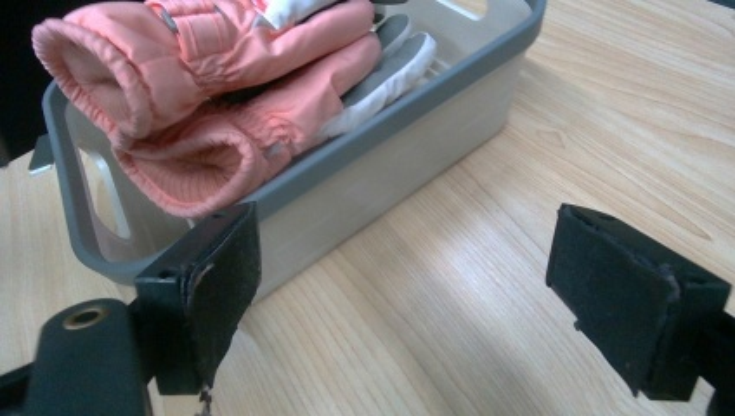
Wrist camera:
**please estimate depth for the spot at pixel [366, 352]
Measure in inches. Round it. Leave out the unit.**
8

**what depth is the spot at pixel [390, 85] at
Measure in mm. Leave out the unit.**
239

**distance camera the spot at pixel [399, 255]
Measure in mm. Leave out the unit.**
228

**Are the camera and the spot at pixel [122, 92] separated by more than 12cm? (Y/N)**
Y

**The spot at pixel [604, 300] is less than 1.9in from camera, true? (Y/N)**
N

